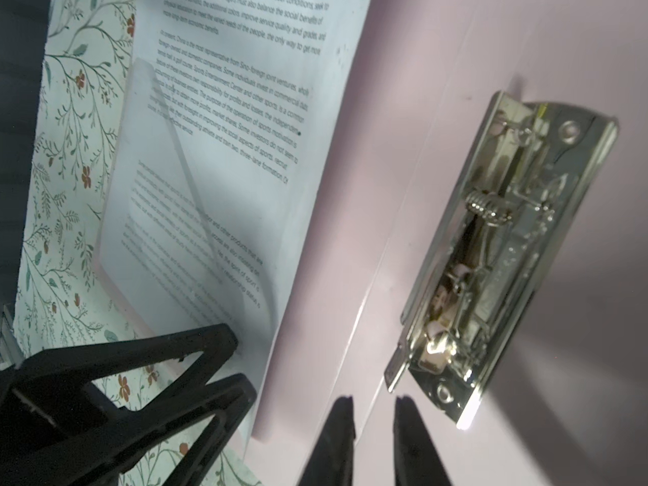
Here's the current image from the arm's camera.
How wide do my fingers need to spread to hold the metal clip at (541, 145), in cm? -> 3.4cm
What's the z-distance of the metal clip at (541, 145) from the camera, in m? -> 0.096m
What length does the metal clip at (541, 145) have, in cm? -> 9.5cm
